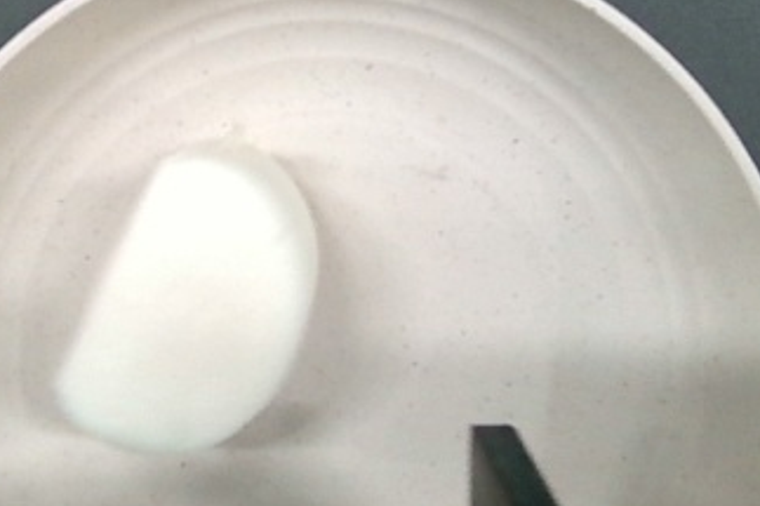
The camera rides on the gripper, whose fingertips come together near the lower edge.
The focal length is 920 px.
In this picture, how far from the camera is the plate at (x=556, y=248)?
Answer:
20.7 centimetres.
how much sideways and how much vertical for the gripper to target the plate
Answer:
7.4 centimetres to the right, 3.5 centimetres up.
